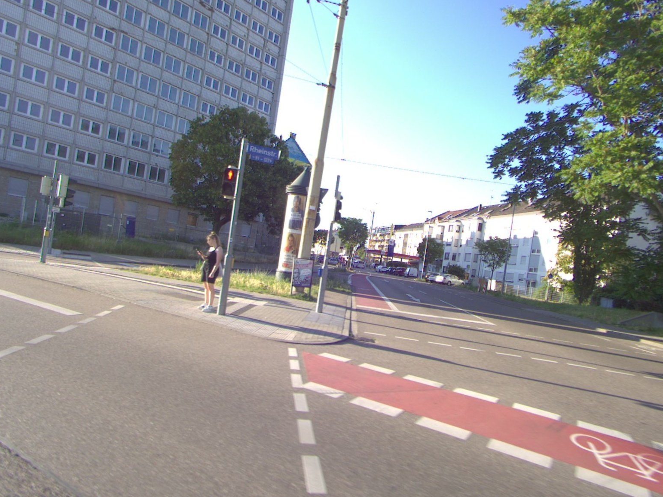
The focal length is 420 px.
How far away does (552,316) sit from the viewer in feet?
67.0

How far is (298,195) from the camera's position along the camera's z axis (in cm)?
1958

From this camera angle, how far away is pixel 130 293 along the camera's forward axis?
9.87m

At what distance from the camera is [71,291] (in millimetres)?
9303

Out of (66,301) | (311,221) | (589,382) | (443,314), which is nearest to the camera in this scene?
(589,382)

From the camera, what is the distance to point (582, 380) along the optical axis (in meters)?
6.91

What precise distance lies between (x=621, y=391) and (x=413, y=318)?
6590 millimetres

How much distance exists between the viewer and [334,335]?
26.2 feet

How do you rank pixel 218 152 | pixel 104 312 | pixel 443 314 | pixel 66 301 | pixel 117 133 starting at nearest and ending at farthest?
pixel 104 312, pixel 66 301, pixel 443 314, pixel 218 152, pixel 117 133

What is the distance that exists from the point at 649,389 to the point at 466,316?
28.8ft

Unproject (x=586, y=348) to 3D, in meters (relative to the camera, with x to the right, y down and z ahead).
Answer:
(6.77, 2.56, 11.09)

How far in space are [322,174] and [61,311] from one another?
8641 mm

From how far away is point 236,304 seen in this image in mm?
10348

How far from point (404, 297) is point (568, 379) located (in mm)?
14871

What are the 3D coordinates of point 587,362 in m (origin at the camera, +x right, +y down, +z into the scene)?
(5.45, 2.33, 8.86)

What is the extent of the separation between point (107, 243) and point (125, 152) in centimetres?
1891

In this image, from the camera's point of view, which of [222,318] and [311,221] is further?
[311,221]

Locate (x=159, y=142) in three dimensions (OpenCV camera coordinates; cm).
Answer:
(-1789, -1055, 4483)

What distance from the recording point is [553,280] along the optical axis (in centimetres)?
5218

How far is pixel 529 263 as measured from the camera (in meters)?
64.1

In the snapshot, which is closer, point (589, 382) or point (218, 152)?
point (589, 382)

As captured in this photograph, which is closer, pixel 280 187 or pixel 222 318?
pixel 222 318

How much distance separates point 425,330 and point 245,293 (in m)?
5.54
